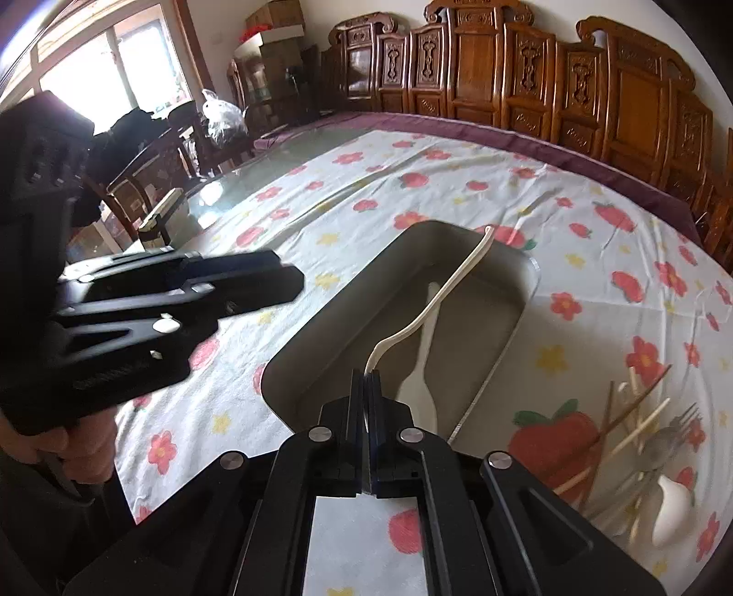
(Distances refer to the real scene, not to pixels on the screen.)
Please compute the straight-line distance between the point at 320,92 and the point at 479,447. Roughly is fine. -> About 196 centimeters.
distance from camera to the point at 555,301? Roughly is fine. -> 23 centimeters or so.
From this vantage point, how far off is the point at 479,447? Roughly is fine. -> 17 centimeters, roughly.
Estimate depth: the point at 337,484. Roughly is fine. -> That's 7 centimeters.
